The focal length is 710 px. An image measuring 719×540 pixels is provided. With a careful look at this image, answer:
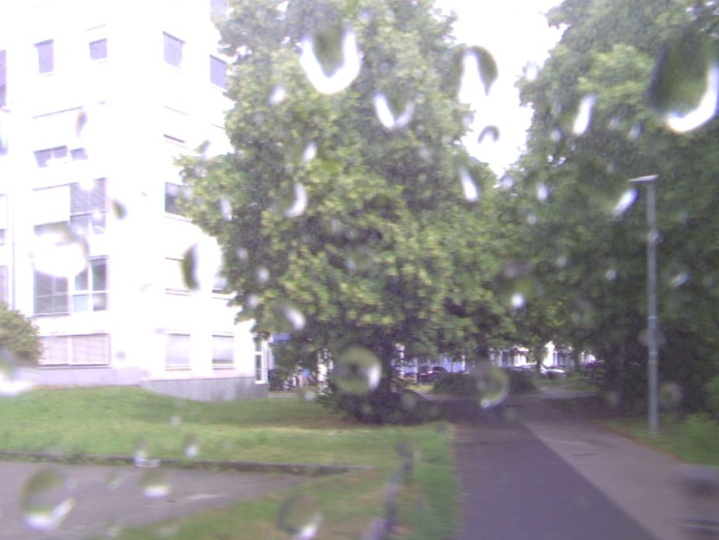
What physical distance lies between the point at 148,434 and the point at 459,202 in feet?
29.1

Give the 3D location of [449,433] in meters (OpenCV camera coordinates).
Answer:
(1.87, 3.23, 14.32)

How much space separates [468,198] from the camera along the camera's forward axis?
17621mm

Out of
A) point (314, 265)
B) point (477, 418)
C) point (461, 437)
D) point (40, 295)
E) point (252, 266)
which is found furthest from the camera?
point (40, 295)

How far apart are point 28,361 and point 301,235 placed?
17949mm

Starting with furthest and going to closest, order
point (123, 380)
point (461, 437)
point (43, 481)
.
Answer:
point (123, 380) → point (461, 437) → point (43, 481)

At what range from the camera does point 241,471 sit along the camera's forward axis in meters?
9.38

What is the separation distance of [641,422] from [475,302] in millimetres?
4404

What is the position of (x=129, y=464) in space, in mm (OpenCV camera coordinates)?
(-3476, 2830, 10778)

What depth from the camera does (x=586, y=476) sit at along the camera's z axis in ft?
27.4

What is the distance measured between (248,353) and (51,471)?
77.3 feet

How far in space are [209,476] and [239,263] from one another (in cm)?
812

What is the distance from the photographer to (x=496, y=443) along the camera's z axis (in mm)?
12405

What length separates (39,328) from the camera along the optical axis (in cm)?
2841

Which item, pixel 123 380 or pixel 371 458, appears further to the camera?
pixel 123 380

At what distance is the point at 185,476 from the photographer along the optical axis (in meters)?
9.16

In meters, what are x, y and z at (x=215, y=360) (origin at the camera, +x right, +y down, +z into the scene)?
(-6.43, 3.93, 32.18)

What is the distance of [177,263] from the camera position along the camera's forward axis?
30.9 m

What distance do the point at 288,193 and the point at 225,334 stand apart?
58.3ft

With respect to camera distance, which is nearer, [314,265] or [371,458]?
[371,458]

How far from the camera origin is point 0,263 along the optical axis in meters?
33.0

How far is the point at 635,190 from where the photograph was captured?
51.4 ft

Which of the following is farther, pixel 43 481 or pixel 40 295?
pixel 40 295
